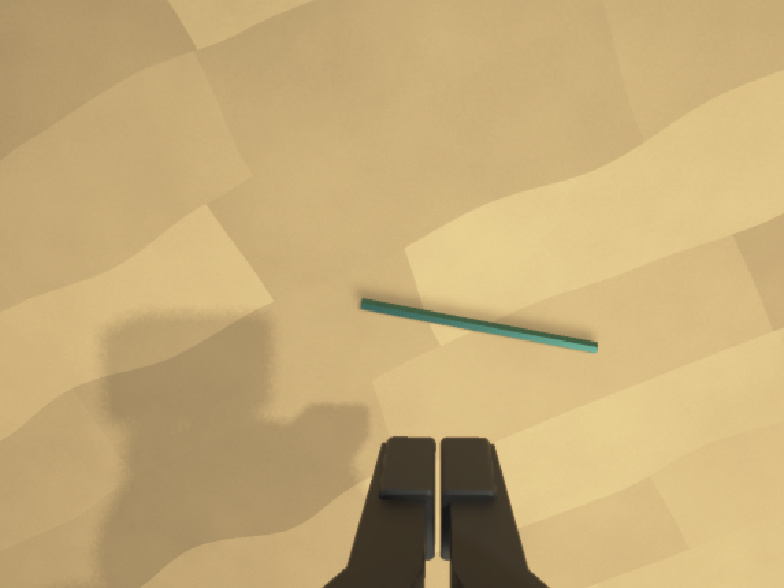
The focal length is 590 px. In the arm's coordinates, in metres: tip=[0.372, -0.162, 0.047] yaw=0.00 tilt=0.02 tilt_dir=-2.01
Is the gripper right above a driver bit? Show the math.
Driver bit: pixel (478, 326)
Where the gripper would land: (440, 300)
Offset right in the image: about 0.011 m
Offset up in the image: about -0.007 m
Image right, in the arm's axes = (cos(yaw), sin(yaw)) = (cos(0.00), sin(0.00)) = (1.000, 0.000)
Image up, in the arm's axes = (-sin(yaw), cos(yaw)) = (0.000, 1.000)
Move = offset right * image right + offset up * image up = 0.011 * (1.000, 0.000) + (-0.007) * (0.000, 1.000) = (0.011, -0.007) m
New position = tip + move = (0.372, -0.162) + (0.011, -0.007) = (0.383, -0.169) m
Length of the move = sqrt(0.011^2 + (-0.007)^2) = 0.013 m
Lined up (within 0.02 m)? 0.013 < 0.02, so yes
